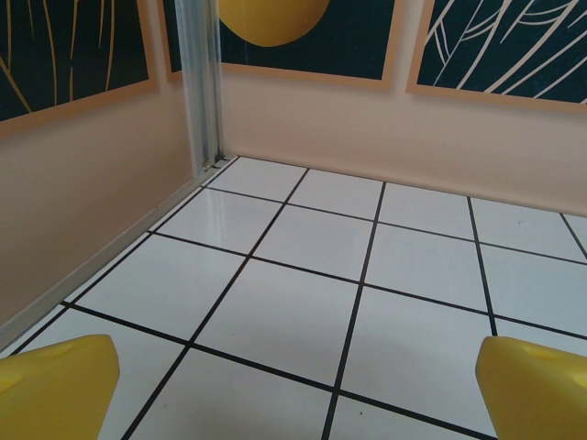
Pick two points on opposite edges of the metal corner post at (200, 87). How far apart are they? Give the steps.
Physical span ≈ 5.1 cm
Endpoints: (183, 89), (220, 85)
Apparent span = √((220 − 183)² + (89 − 85)²) = 37 px
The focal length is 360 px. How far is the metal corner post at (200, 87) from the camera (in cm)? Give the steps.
Distance from the camera = focal length × physical span / apparent span = 360 × 5.1 / 37 = 49.6 cm
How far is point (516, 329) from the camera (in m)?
0.262
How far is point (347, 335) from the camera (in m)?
0.252
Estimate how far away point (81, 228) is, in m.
0.343
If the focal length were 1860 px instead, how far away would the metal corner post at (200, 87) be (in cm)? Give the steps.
Distance from the camera = focal length × physical span / apparent span = 1860 × 5.1 / 37 = 256.4 cm
